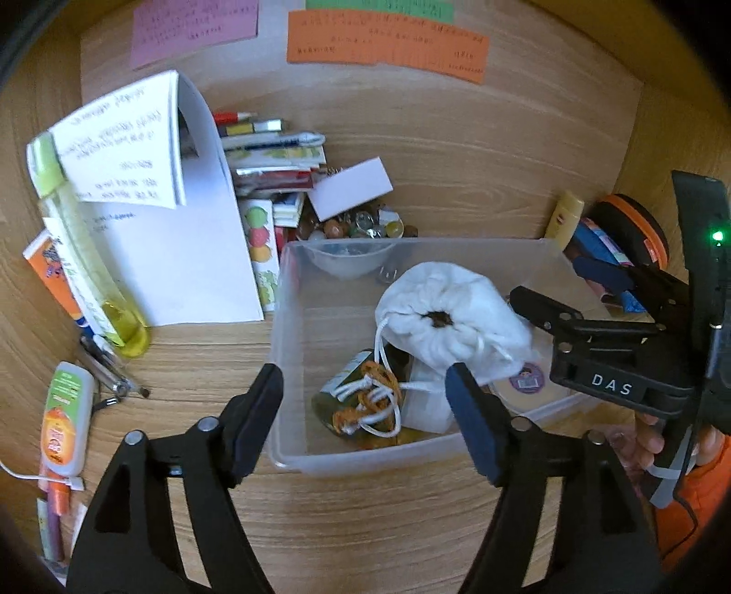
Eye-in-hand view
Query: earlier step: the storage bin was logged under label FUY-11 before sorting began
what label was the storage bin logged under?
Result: the bin was logged under label FUY-11.
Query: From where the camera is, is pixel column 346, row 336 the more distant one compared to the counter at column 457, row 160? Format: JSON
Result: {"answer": false}
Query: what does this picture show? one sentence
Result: a cluttered wooden surface with a clear plastic bin of small items in the middle, seen past dark gripper jaws, with another gripper reaching in from the right.
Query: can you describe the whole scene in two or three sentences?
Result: a translucent plastic bin sits on a wood-grain surface, holding a white drawstring pouch and some other small items. around it are papers, pens, bottles and other odds and ends, with colorful handwritten notes stuck on the wooden wall behind. black gripper fingers show at the bottom, and a hand holds a black device marked das on the right.
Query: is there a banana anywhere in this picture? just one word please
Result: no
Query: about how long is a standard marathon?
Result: about 42.2 kilometers
